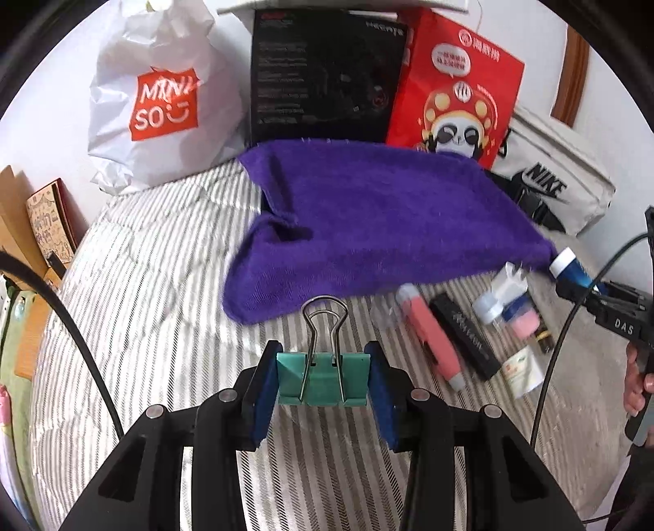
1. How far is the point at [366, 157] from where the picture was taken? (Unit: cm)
31
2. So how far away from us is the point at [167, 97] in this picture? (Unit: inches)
7
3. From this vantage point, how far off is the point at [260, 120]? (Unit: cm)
29
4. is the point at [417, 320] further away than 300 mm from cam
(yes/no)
no
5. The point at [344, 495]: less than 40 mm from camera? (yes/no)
no
